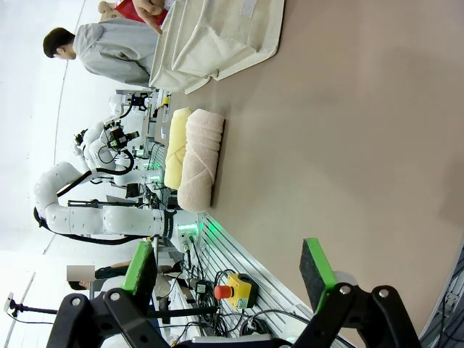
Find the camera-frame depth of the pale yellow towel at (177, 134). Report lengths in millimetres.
689 millimetres.

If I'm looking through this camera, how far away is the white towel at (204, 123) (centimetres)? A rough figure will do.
Somewhere near 53 centimetres.

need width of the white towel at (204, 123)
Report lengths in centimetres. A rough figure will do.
7 centimetres or so.

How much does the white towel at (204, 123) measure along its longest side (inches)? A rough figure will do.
I'd guess 8 inches.

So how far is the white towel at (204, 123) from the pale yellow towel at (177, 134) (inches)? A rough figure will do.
7 inches

